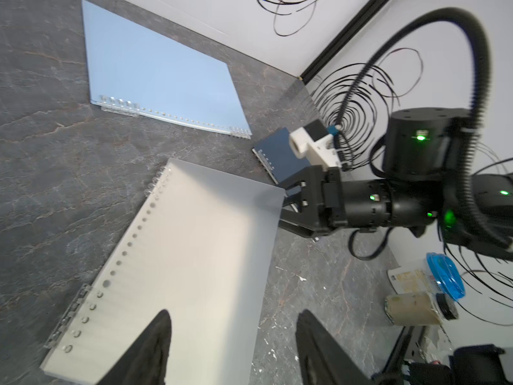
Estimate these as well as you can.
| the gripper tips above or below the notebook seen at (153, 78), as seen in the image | below |
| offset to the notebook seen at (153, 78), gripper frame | 127 millimetres left, 88 millimetres up, 311 millimetres forward |
